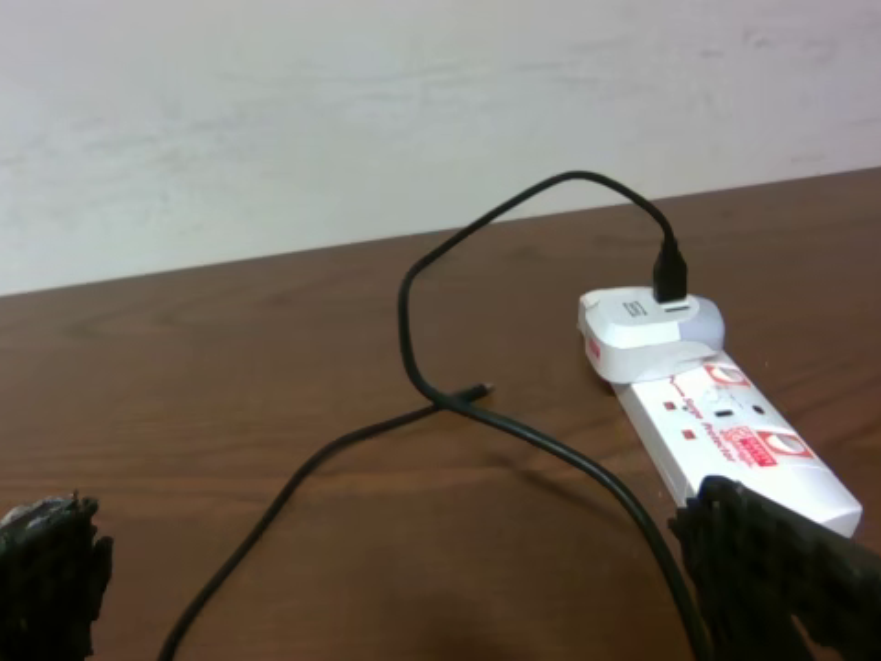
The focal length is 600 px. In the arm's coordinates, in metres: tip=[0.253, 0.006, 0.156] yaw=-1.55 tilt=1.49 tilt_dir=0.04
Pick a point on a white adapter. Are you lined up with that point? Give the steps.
White adapter: pixel (650, 338)
Going straight down, the gripper lands: below the image
Offset right in the image: about 0.127 m
Offset up in the image: about 0.207 m
Image right, in the arm's axes = (cos(yaw), sin(yaw)) = (cos(-1.55), sin(-1.55)) = (0.021, -1.000)
Image up, in the arm's axes = (-sin(yaw), cos(yaw)) = (1.000, 0.021)
Move = offset right * image right + offset up * image up = 0.127 * (0.021, -1.000) + 0.207 * (1.000, 0.021) = (0.210, -0.123) m
Target = tip + move = (0.253, 0.006) + (0.210, -0.123) = (0.463, -0.117) m
Length of the move = sqrt(0.210^2 + (-0.123)^2) = 0.243 m
Lined up (within 0.02 m)? 0.243 >= 0.02, so no
